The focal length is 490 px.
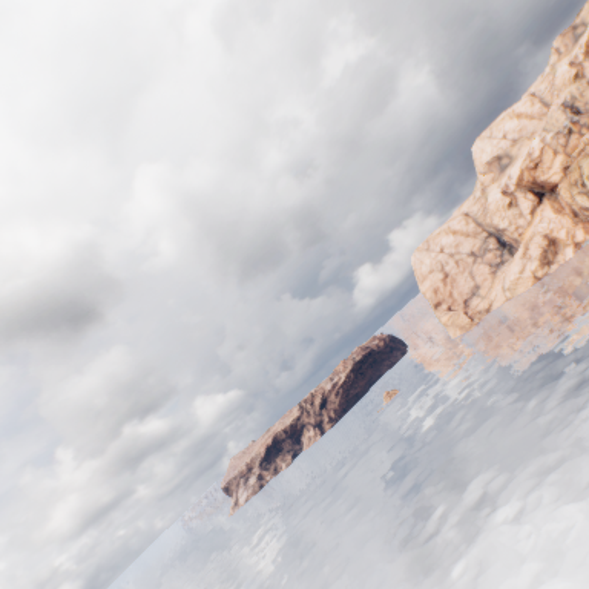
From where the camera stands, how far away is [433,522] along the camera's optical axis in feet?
189

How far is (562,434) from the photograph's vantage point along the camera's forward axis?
173 ft

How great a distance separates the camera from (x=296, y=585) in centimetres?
7335

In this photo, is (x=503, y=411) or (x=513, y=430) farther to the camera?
(x=503, y=411)

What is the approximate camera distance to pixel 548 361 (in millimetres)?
74606

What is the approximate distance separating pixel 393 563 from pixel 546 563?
23.5 metres

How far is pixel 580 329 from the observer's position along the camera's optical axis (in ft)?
249

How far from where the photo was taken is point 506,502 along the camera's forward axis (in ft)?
161

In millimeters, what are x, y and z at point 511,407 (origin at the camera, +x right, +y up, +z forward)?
(32014, -16857, 69927)

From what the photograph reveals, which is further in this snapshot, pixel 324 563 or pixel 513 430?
pixel 324 563

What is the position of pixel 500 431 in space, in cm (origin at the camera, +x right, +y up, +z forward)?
(2872, -1927, 6547)

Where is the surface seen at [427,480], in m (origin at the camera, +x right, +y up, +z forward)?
(20.10, -28.22, 70.05)

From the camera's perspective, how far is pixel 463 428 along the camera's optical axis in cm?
7699

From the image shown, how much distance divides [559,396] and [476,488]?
16.5m

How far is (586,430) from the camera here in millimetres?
49958

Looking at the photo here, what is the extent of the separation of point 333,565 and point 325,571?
5.25 ft

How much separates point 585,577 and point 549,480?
1463cm

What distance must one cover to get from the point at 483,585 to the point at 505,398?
3911 centimetres

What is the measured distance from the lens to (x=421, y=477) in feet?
239

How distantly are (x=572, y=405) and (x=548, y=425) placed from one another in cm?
364
